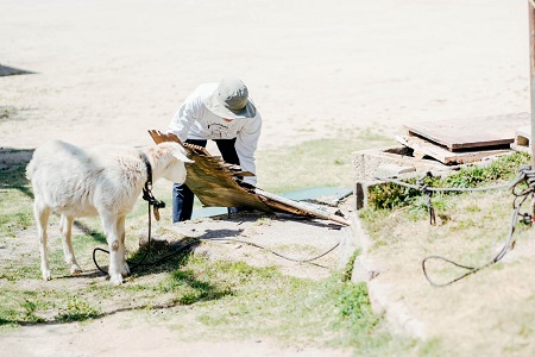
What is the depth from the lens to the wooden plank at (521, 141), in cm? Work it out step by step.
Edges: (525, 125), (525, 152)
Physical size across the line of sight ≈ 28.1 cm
Apparent size = 152 - 125 = 27 px
Focal length ≈ 890 px
Depth = focal length × physical size / apparent size = 890 × 28.1 / 27 = 926.3 cm
